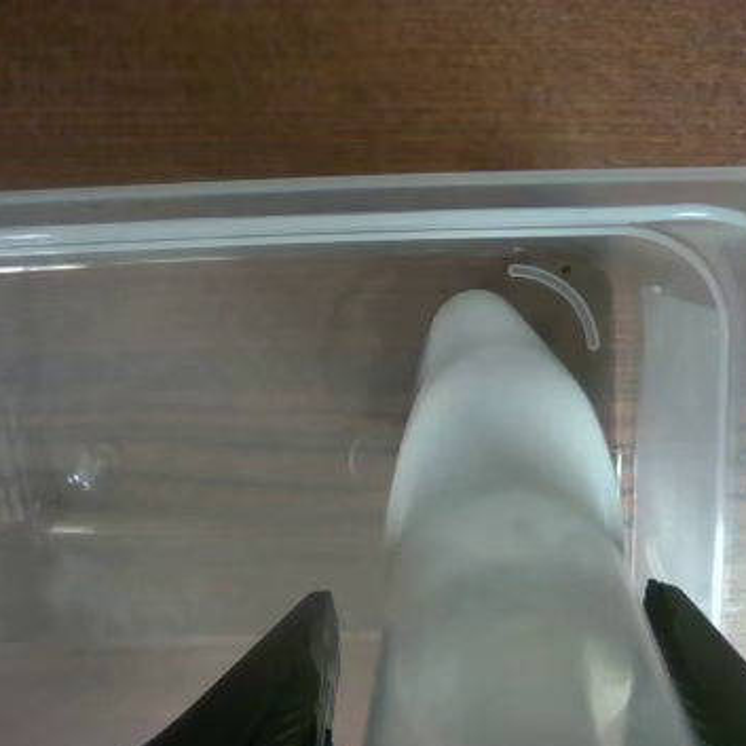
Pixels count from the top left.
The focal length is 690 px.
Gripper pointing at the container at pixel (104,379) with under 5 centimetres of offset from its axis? nope
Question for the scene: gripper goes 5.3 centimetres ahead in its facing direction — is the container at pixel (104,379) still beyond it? yep
